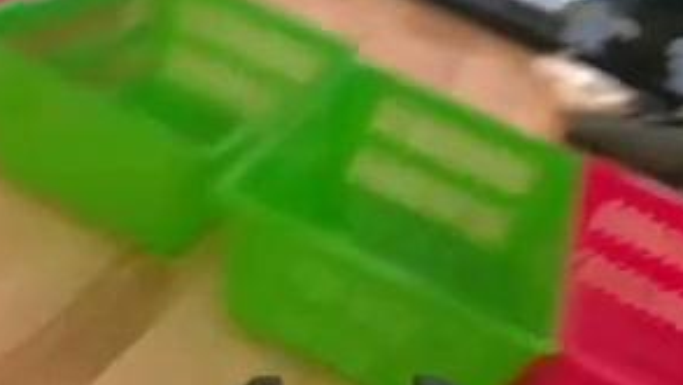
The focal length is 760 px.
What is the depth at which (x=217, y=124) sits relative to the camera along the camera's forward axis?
38.1cm

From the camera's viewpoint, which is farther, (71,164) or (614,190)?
(614,190)

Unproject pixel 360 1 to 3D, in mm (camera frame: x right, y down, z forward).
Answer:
(13, -152, 630)

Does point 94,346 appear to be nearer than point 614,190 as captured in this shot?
Yes

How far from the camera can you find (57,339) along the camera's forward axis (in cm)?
23.2

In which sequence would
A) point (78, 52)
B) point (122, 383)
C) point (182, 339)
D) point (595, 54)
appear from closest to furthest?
1. point (122, 383)
2. point (182, 339)
3. point (78, 52)
4. point (595, 54)

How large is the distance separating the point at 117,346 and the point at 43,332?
2.4 centimetres

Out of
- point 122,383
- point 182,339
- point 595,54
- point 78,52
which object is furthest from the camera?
point 595,54

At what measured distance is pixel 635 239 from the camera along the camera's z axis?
34.3 centimetres

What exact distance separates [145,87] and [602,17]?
455 millimetres

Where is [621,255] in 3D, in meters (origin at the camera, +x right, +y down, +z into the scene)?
(0.125, 0.029, 0.347)

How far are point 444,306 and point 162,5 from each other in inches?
9.48

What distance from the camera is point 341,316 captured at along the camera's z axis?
9.44 inches

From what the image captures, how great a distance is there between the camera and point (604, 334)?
33.7 cm

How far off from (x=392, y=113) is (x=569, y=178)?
83 millimetres

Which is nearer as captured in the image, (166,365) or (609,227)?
(166,365)

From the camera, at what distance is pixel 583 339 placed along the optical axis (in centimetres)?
32.9

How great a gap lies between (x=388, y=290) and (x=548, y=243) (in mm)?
103

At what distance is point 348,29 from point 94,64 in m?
0.253

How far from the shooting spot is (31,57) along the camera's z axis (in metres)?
0.306

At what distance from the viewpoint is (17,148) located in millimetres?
278

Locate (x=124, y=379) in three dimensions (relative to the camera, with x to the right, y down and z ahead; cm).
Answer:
(-6.8, 5.9, 22.9)

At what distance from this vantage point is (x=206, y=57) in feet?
1.272
